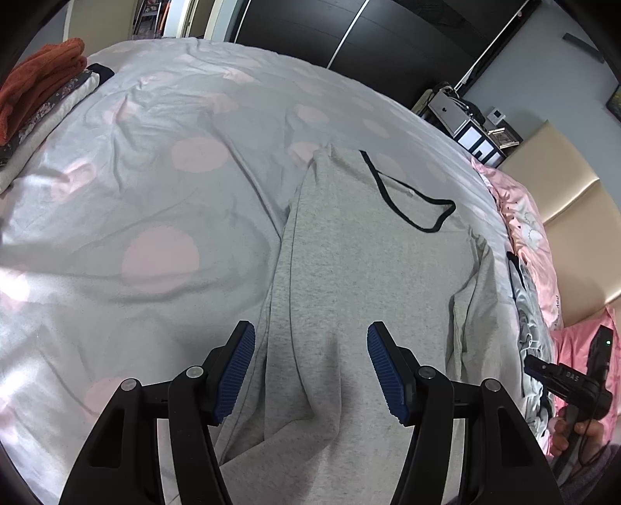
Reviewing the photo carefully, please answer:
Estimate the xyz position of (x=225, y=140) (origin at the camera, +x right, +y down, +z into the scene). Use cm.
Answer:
(-11.1, -16.2, 27.0)

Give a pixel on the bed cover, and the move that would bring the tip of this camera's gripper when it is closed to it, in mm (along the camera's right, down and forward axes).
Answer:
(155, 202), offset (-154, -96, 66)

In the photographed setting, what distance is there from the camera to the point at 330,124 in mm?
399

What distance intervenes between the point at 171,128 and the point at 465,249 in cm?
53.4

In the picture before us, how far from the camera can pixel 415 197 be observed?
1.290 ft

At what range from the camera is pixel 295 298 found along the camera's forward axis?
0.185 m

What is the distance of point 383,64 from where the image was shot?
1149 millimetres

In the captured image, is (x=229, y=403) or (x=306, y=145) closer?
(x=229, y=403)

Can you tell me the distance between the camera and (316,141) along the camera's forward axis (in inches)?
13.68

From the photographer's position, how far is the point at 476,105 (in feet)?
3.725

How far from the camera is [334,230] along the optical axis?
23.1cm

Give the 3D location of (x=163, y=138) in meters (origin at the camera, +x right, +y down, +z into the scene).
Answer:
(-0.188, -0.161, 0.233)

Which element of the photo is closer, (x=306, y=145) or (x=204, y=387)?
(x=204, y=387)

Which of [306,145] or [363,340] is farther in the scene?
[306,145]

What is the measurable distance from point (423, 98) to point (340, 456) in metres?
1.891

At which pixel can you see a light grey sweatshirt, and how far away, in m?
(373, 264), 0.272 m

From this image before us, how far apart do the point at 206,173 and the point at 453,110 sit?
1.363 meters

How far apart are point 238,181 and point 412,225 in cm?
25.8

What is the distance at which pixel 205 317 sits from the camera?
0.575ft
